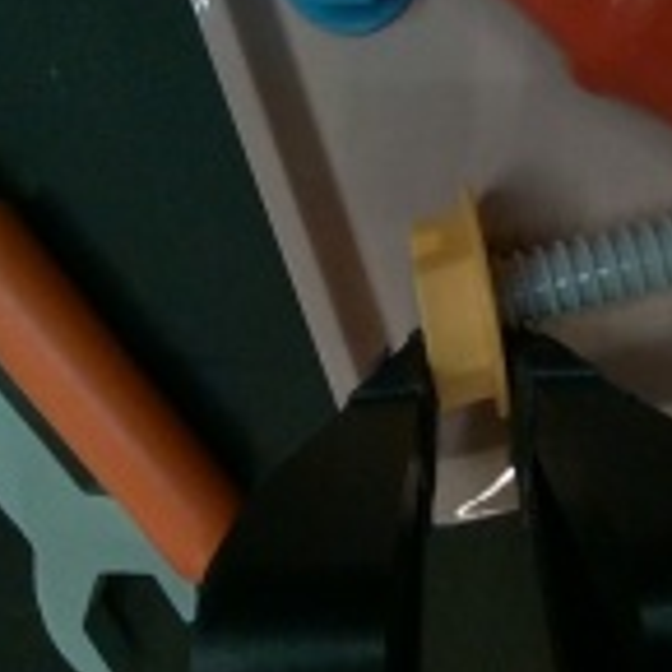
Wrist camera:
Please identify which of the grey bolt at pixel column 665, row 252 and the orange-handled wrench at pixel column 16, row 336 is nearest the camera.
That would be the grey bolt.
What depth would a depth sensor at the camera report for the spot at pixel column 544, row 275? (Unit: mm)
120 mm, roughly.
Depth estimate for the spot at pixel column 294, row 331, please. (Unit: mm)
I'd estimate 146 mm.
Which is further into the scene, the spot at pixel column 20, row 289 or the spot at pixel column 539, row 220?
The spot at pixel column 20, row 289 is more distant.
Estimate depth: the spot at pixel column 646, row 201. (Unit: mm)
Roughly 120 mm from the viewpoint.
